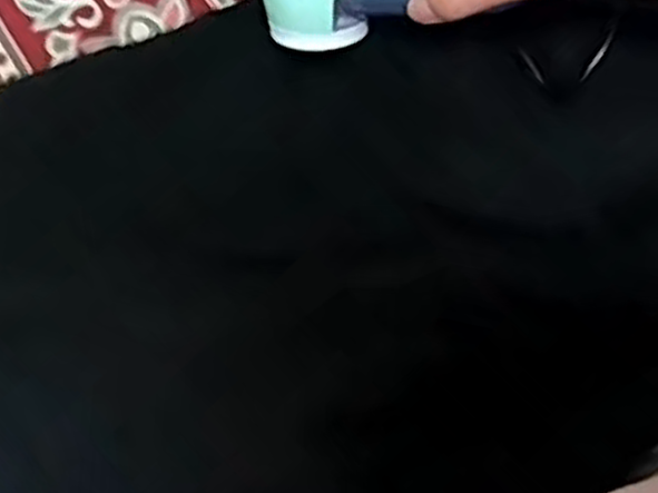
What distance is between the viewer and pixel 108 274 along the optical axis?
1.463 feet

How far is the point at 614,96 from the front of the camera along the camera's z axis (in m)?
0.484

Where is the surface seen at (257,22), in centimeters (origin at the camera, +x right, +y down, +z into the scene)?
(-4.1, -13.0, 50.1)

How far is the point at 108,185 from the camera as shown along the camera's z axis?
466 millimetres

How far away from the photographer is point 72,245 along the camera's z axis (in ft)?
1.472

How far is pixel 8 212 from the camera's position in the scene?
1.464 feet

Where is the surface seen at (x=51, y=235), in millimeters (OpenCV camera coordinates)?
(-142, -6, 448)

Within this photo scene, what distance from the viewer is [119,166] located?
1.542 feet

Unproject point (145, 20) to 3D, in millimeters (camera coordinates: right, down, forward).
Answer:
(-111, -137, 522)

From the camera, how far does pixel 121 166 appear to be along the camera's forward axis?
470 mm

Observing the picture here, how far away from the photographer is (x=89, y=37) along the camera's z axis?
520 millimetres

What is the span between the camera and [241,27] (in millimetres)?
501
